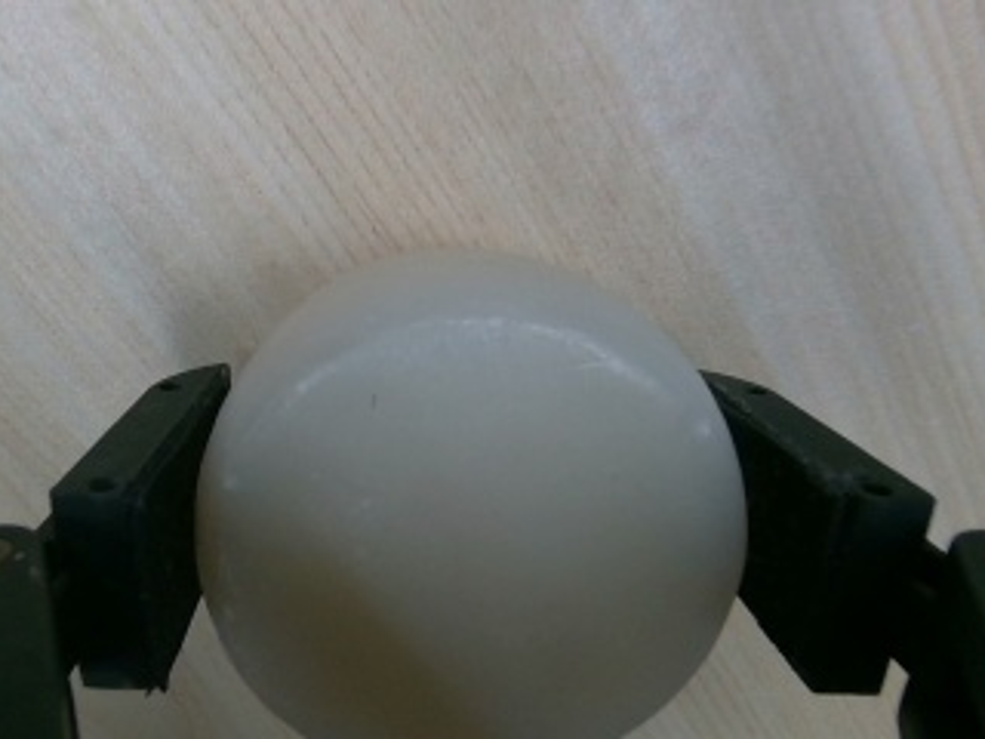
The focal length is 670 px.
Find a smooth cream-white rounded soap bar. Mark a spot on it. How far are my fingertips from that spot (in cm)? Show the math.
Where the fingertips would meet: pixel (448, 408), depth ≈ 11.2 cm
Smooth cream-white rounded soap bar: pixel (472, 503), depth ≈ 7.2 cm
Forward = object depth - fingertip depth = 7.2 - 11.2 = -4.0 cm
Right of the fingertips ≈ -0.1 cm
Down from the fingertips ≈ 0.8 cm
Distance = √(forward² + right² + down²) = √((-4.0)² + (-0.1)² + 0.8²) = 4.1 cm
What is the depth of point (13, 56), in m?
0.094
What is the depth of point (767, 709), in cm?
13.4
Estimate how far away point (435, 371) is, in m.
0.069
